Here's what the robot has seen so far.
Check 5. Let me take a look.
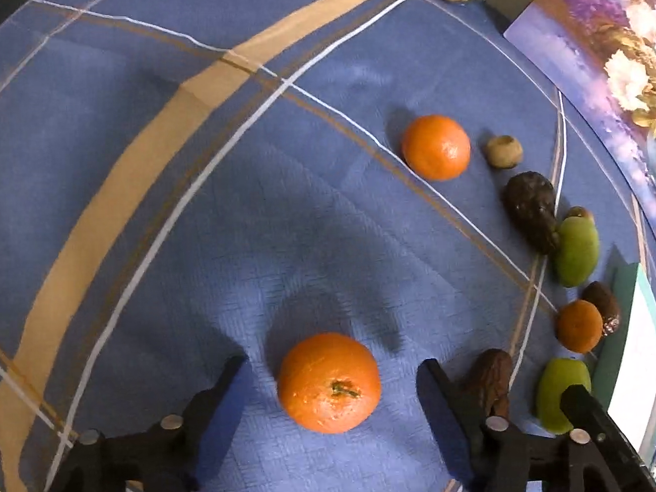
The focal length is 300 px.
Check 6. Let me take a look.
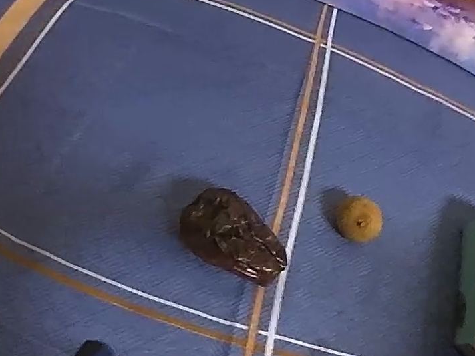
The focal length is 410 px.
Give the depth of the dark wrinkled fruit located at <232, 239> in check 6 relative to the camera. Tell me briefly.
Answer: 18.4 cm or so.
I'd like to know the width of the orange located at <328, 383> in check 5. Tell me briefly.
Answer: I'd say 3.6 cm.
